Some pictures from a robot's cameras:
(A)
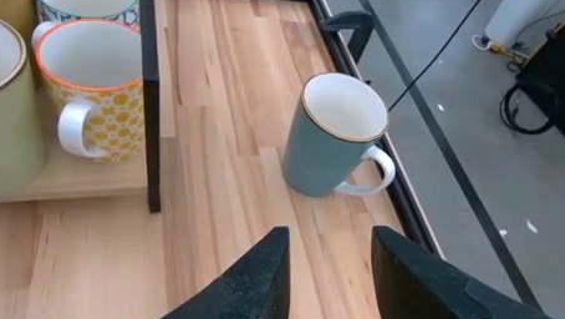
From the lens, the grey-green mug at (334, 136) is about 0.38 m away.
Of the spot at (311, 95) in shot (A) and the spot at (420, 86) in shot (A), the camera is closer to the spot at (311, 95) in shot (A).
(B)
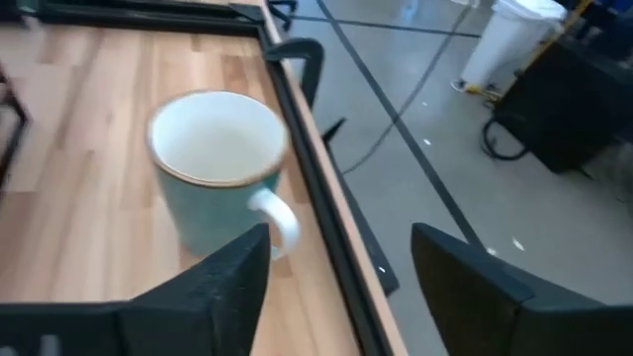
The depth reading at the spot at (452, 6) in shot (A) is 2.80 m.
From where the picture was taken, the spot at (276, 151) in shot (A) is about 0.51 m away.
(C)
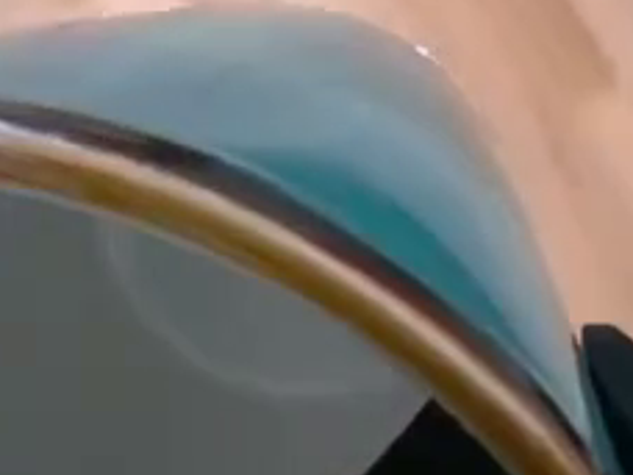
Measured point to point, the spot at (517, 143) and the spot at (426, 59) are 0.03 m apart.
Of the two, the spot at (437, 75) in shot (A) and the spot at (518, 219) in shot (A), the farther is the spot at (437, 75) in shot (A).
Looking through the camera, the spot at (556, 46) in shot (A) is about 2.09 m away.
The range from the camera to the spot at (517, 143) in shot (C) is 0.24 m.
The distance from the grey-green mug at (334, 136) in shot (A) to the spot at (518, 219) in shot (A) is 1.66 m.
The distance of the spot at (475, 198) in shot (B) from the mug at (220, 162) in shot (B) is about 1.71 m.
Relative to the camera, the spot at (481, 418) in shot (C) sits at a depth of 0.06 m.
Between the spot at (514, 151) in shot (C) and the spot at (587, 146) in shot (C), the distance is 0.02 m.
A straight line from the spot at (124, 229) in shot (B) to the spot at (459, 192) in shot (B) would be 1.65 m long.
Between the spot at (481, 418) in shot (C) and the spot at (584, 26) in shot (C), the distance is 0.20 m.
